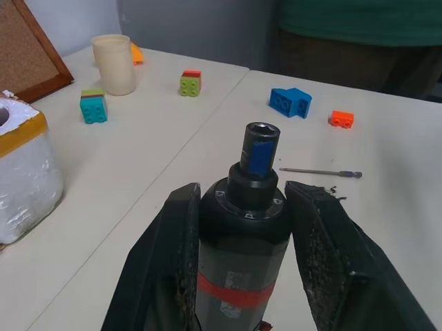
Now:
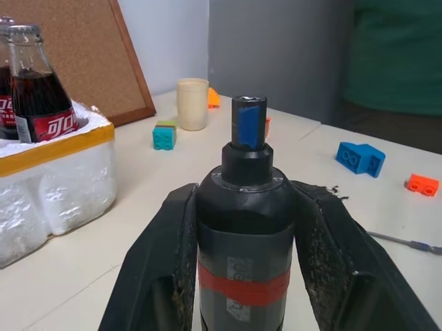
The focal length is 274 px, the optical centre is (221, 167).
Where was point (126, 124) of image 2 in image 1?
[41, 98]
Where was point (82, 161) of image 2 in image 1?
[18, 160]
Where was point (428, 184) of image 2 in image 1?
[346, 118]
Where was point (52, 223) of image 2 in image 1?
[1, 233]
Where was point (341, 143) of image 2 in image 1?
[273, 90]
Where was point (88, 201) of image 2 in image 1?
[36, 199]
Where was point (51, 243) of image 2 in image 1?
[5, 252]
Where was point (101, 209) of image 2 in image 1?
[51, 205]
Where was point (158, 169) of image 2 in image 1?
[98, 146]
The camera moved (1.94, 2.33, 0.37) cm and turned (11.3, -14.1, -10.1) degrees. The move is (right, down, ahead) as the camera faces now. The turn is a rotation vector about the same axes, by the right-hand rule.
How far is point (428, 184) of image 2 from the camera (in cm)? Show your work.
In image 1: (346, 118)
Lens distortion: small
Without the rotation = (346, 118) rotated by (-11.3, 14.1, 10.1) degrees = (441, 202)
Parallax in y = 202 - 184 = 18 px
Pixels from centre = 202 - 167 = 35 px
Depth = (focal length * move down - pixels from centre * move ahead) / parallax = (274 * 2.33 - 35 * 0.37) / 18 = (638.42 - 12.95) / 18 = 625.47 / 18 = 34.7 cm
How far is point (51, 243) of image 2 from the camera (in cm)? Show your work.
In image 1: (5, 252)
Lens distortion: small
Without the rotation = (5, 252) rotated by (-11.3, 14.1, 10.1) degrees = (74, 266)
Parallax in x = 74 - 51 = 23 px
Pixels from centre = 74 - 221 = -147 px
Depth = (focal length * move right - pixels from centre * move ahead) / parallax = (274 * 1.94 - (-147) * 0.37) / 23 = (531.56 - (-54.39)) / 23 = 585.95 / 23 = 25.5 cm
